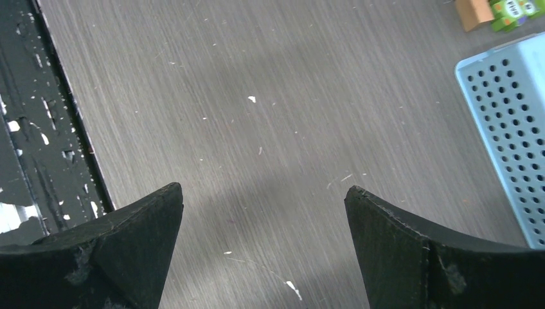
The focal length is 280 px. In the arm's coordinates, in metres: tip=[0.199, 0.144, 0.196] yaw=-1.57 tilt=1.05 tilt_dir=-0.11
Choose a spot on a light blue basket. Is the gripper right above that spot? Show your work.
Light blue basket: pixel (500, 75)
Where the gripper would land: (237, 198)
Error right in the image ≈ 0.319 m
Error up in the image ≈ 0.151 m
Image right, in the arm's axes = (cos(yaw), sin(yaw)) = (cos(-1.57), sin(-1.57)) = (0.001, -1.000)
Image up, in the arm's axes = (-sin(yaw), cos(yaw)) = (1.000, 0.001)
Move = error right * image right + error up * image up = 0.319 * (0.001, -1.000) + 0.151 * (1.000, 0.001) = (0.151, -0.319) m
Target = tip + move = (0.199, 0.144) + (0.151, -0.319) = (0.350, -0.175) m
Length of the move = sqrt(0.151^2 + (-0.319)^2) = 0.353 m
Lined up (within 0.02 m)? 0.353 >= 0.02, so no
